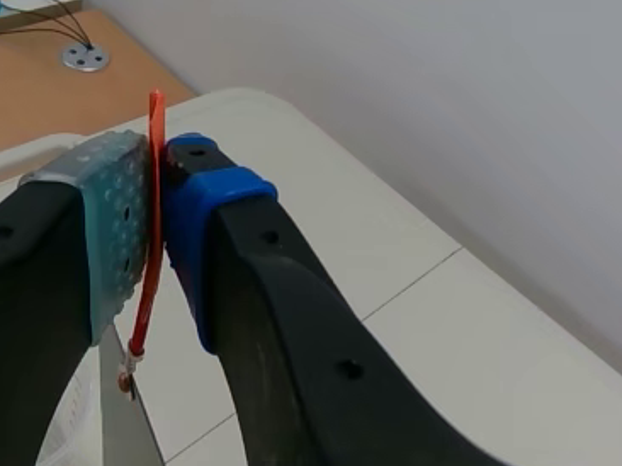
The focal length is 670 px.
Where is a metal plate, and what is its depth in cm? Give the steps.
Location: (80, 58)
Edge pixels: (61, 56), (109, 61)
Size in pixels = sqrt((109 - 61)^2 + (61 - 56)^2) = 48 px
Actual size ≈ 7.3 cm
Depth = focal length * actual size / size in pixels = 670 * 7.3 / 48 = 101.9 cm
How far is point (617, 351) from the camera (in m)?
0.66
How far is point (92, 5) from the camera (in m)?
1.17
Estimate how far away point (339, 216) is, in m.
0.58
